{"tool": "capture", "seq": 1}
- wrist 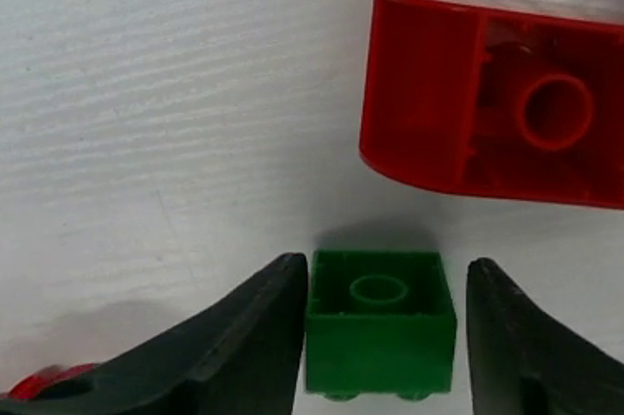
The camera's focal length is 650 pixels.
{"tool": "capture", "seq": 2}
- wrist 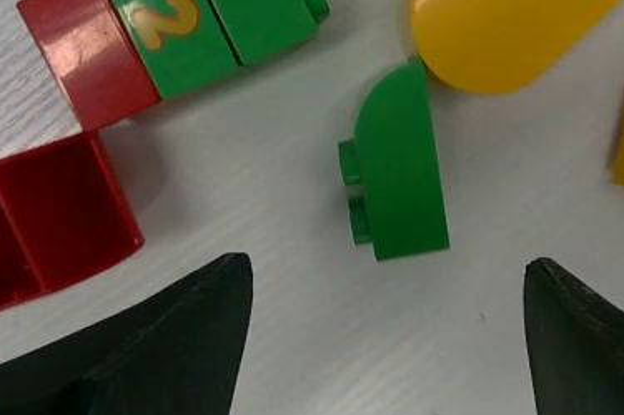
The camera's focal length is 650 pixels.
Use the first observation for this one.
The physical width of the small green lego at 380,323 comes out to 3.1 cm.
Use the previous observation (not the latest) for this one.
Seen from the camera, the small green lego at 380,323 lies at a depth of 13.1 cm.
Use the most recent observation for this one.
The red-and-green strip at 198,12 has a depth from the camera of 14.2 cm.
